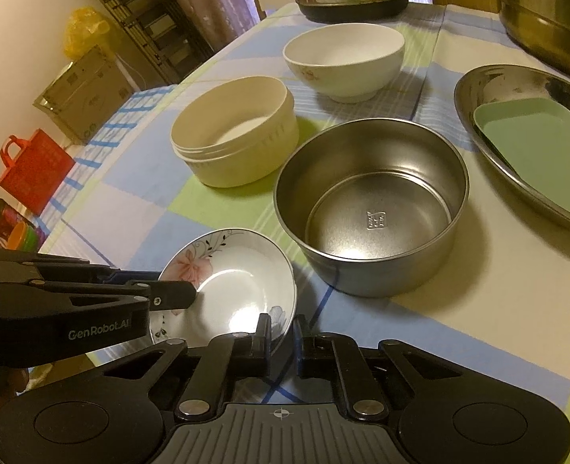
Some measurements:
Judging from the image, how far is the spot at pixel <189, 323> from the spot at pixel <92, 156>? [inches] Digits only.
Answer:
50.8
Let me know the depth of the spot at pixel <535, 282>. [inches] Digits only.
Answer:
5.3
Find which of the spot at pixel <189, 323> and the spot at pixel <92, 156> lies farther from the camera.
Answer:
spot at pixel <92, 156>
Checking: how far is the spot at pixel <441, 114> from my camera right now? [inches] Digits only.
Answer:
9.3
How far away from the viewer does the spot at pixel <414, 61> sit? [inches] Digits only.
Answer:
11.9
